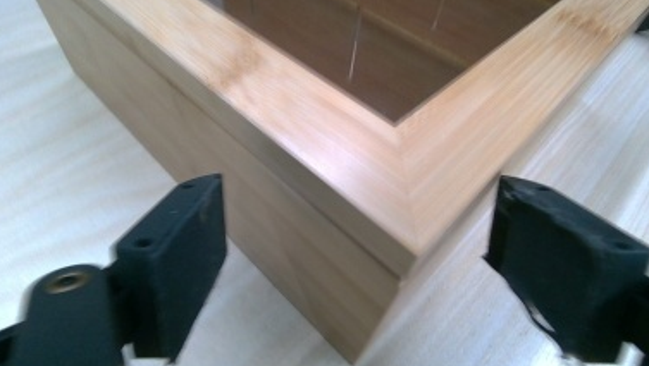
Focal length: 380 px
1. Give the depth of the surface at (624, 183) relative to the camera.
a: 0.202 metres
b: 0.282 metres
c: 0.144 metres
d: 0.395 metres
a
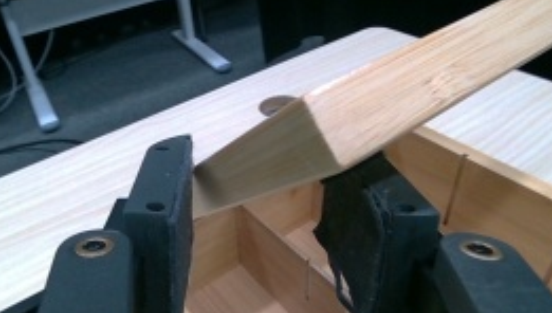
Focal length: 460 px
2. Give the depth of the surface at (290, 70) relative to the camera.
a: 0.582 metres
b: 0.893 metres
a
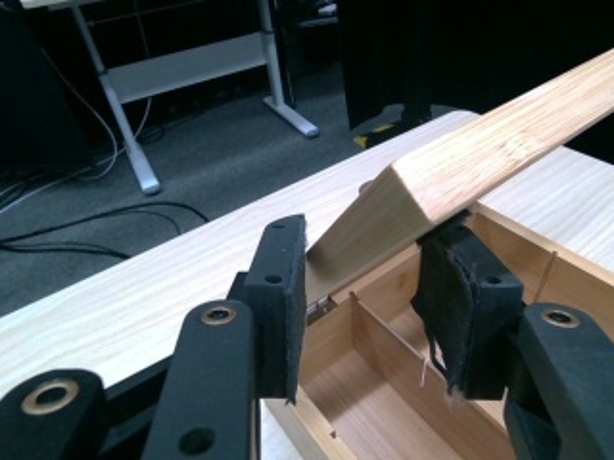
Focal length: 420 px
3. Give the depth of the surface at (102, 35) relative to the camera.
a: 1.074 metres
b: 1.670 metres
b
